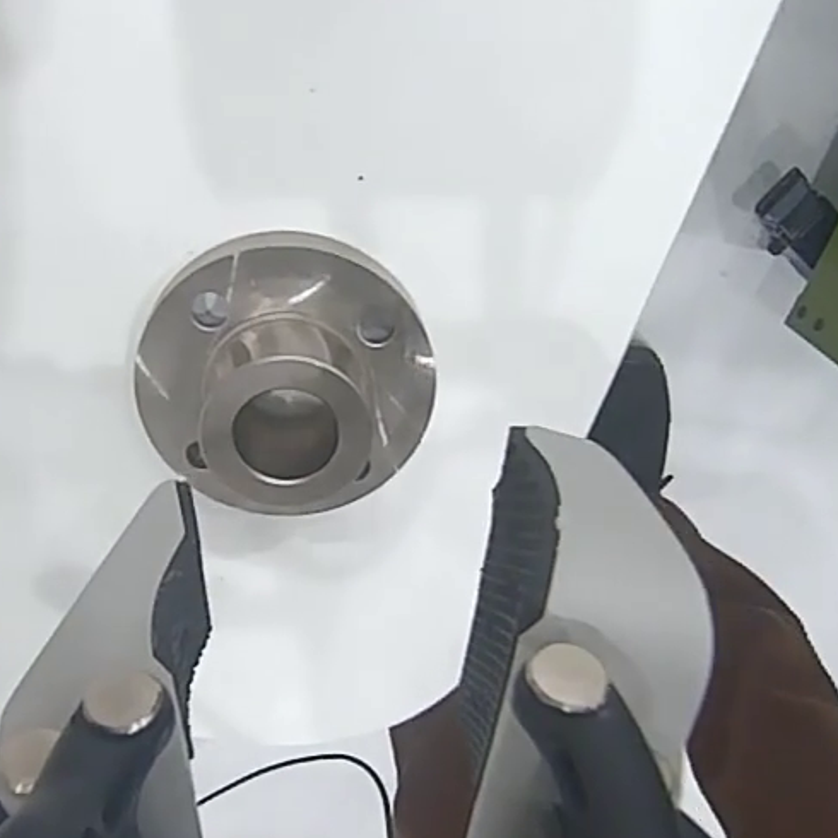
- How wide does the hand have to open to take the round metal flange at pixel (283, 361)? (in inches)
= 2.1
